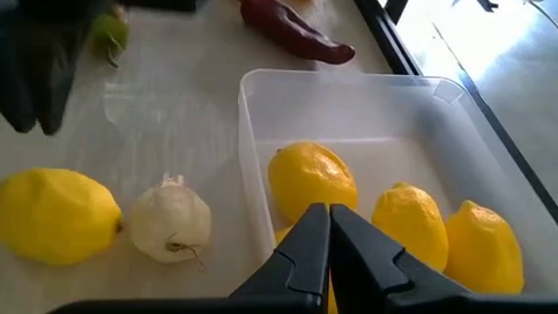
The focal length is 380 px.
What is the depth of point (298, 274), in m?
0.07
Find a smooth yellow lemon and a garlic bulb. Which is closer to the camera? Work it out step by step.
Smooth yellow lemon: at (408, 218), depth ~ 24.0 cm
Garlic bulb: at (169, 222), depth ~ 20.9 cm
Comparison: 20.9 < 24.0
Closer to the camera: garlic bulb
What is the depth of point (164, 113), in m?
0.30
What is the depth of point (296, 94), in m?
0.28
